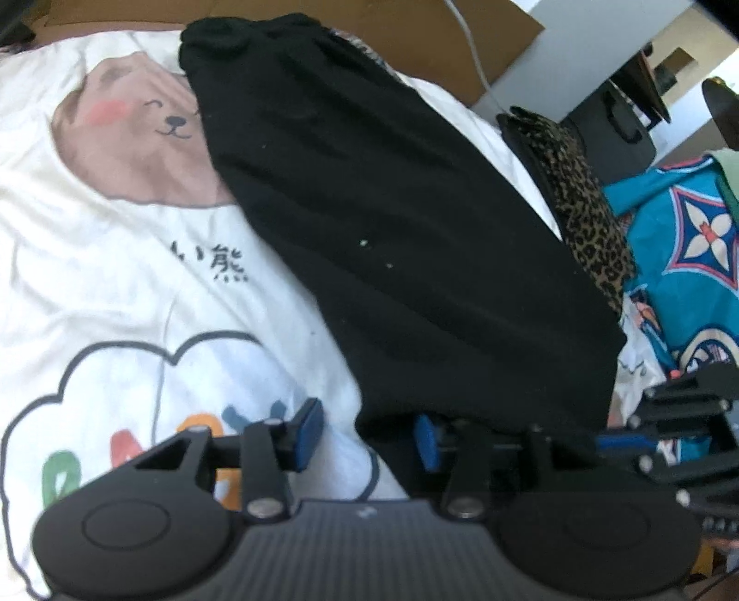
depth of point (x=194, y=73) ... 204 millimetres.
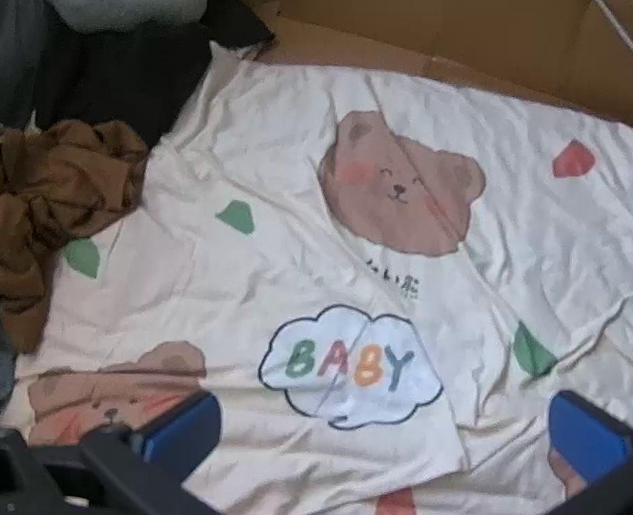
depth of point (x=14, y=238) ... 518 millimetres.
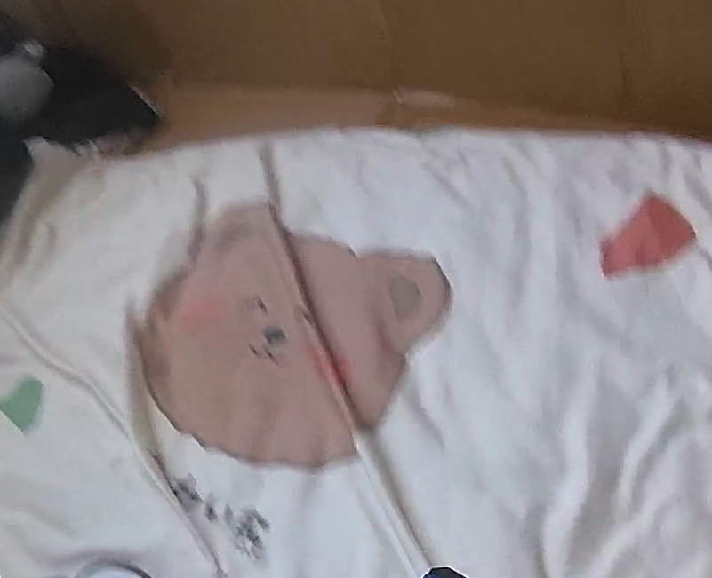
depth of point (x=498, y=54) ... 520 millimetres.
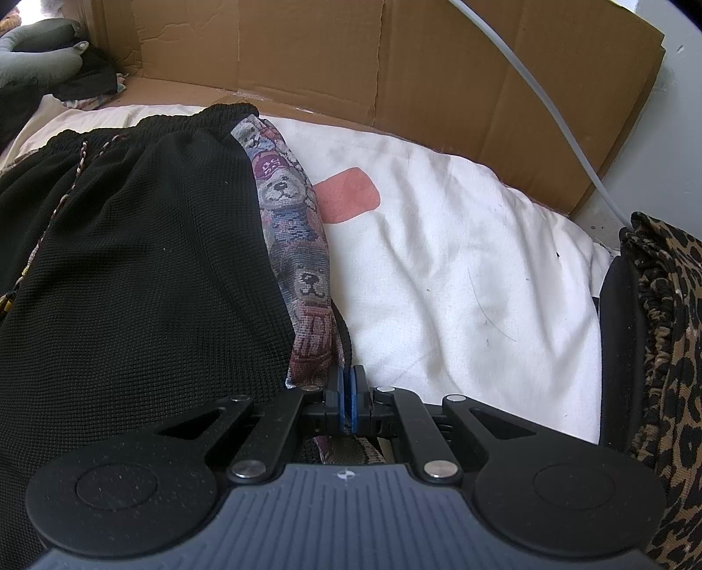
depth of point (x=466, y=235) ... 197 millimetres.
